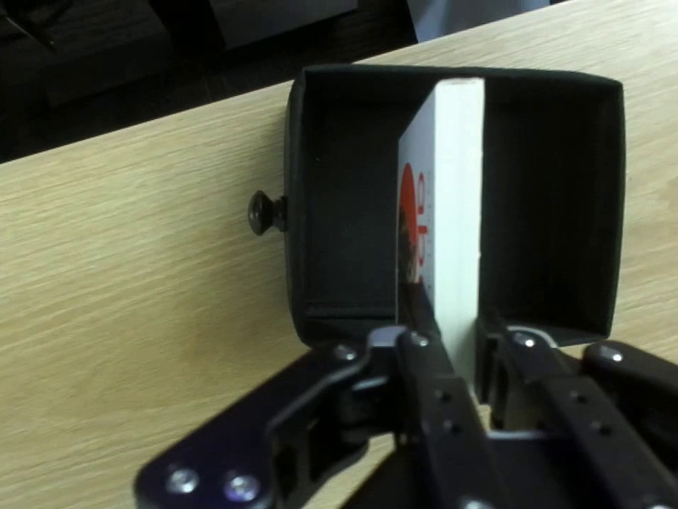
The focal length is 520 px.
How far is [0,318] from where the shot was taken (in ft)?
1.00

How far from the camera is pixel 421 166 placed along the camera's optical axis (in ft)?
0.55

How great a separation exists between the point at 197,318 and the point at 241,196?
3.08 inches

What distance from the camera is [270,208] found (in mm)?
274

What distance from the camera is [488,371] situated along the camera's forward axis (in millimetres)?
137

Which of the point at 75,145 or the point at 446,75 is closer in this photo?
the point at 446,75

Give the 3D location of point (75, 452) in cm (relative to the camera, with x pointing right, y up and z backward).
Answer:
(-15.8, -11.9, -31.6)

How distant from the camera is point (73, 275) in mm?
306

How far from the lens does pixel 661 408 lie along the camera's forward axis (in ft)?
0.35

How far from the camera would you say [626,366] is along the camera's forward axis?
0.372 ft

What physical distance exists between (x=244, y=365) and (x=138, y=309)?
0.07m

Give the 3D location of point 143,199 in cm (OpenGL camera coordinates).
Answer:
(-11.4, 3.2, -30.6)

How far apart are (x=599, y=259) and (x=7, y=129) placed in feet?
3.72

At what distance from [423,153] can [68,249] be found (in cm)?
23.3

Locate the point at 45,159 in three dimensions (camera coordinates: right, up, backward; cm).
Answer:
(-16.7, 5.4, -30.0)

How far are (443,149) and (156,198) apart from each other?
210 millimetres

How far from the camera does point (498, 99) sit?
290 millimetres

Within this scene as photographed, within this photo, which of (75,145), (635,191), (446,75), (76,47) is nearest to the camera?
(446,75)

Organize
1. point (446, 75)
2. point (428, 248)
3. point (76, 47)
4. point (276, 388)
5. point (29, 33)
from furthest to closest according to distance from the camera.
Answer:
point (76, 47) → point (29, 33) → point (446, 75) → point (428, 248) → point (276, 388)

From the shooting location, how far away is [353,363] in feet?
0.38

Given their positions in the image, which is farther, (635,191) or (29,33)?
(29,33)

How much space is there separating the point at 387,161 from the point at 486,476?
0.827 ft
